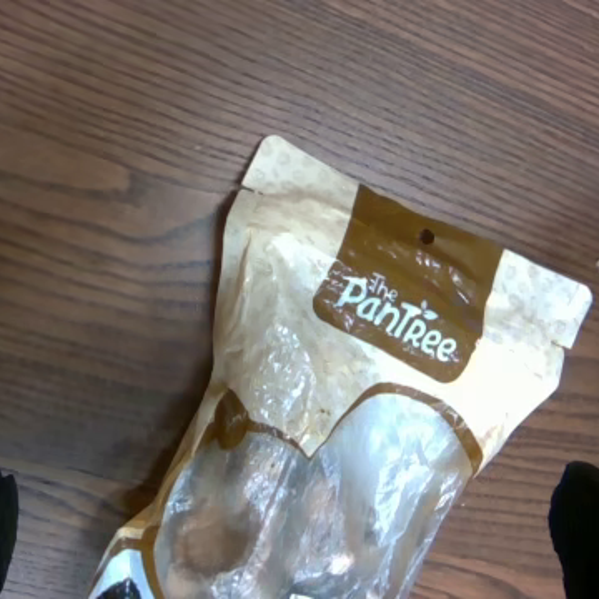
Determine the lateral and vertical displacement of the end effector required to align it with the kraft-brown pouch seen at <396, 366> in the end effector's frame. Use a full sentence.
The in-plane displacement from the gripper axis to the kraft-brown pouch seen at <396, 366> amounts to 0.053 metres to the right and 0.045 metres down.
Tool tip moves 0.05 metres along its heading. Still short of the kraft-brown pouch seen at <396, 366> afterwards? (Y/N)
Y.
